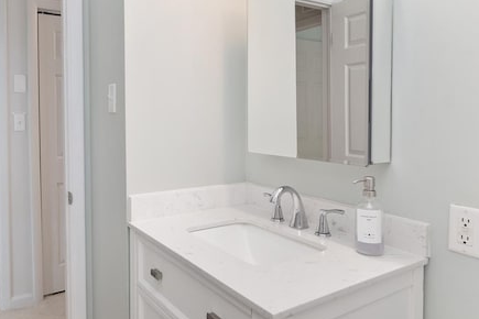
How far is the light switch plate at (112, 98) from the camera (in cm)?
151.8
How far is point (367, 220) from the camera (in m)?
1.08
